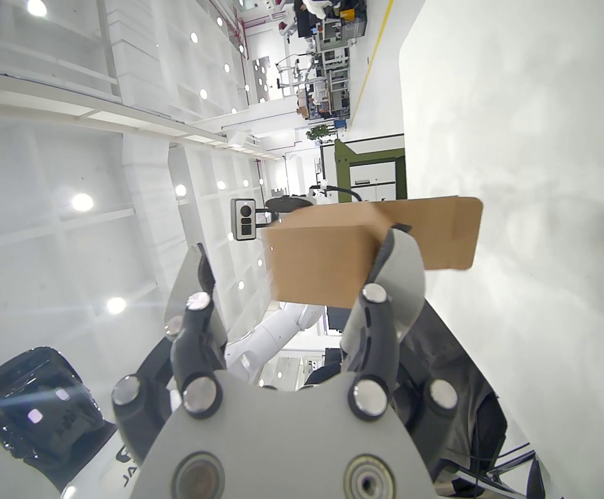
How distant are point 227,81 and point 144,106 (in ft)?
9.94

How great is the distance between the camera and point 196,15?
15.872ft

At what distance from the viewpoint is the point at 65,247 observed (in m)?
3.18

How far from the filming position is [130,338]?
3.91 m

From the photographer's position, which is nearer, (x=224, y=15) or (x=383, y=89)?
(x=383, y=89)

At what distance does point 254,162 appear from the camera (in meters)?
7.56

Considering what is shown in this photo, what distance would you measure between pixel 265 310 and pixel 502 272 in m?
7.10

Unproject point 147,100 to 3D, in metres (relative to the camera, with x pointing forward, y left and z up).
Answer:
(3.890, 2.652, 2.525)

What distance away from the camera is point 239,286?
6475 mm

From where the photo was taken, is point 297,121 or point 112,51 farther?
point 297,121

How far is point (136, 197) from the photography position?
4.20 meters

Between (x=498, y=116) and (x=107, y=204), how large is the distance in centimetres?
500.3

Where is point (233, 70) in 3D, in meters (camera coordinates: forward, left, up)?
(6.052, 1.695, 4.734)

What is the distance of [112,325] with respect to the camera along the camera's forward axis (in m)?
3.68

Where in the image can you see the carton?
(321, 265)

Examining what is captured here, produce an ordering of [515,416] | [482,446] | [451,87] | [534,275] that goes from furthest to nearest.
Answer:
[482,446], [451,87], [515,416], [534,275]

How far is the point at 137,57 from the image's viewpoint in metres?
3.67

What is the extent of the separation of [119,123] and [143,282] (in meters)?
2.88
